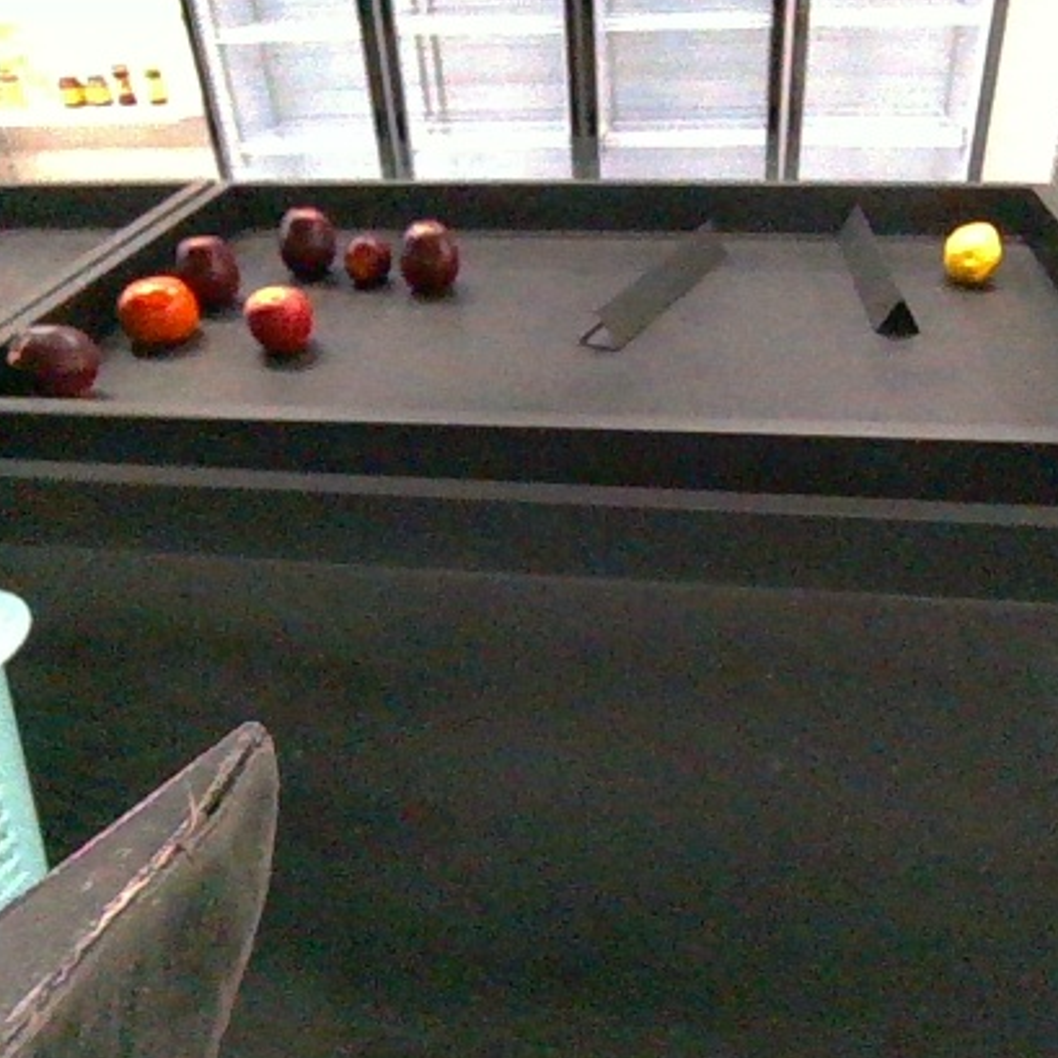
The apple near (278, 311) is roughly 0.070 m across.
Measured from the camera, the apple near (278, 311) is 1.130 m away.
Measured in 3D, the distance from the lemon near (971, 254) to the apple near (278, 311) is 0.818 m.
